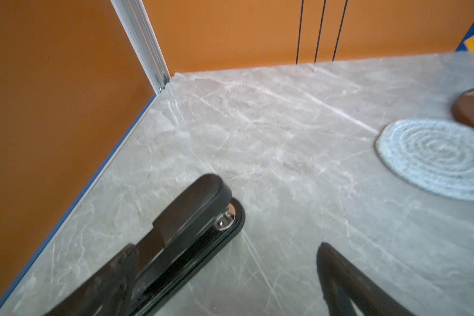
Give me the in-plane correction for aiming the gripper at the stapler at 142,277. Give it in metres. Leave out the unit. Use signs: + is right and down. Answer: -0.060, 0.048
fingertips to the grey-blue coaster at 439,155 under 0.14 m? Answer: No
Question for the scene: gripper goes 0.03 m ahead in its facing direction — is the stapler at 142,277 still beyond it? Answer: No
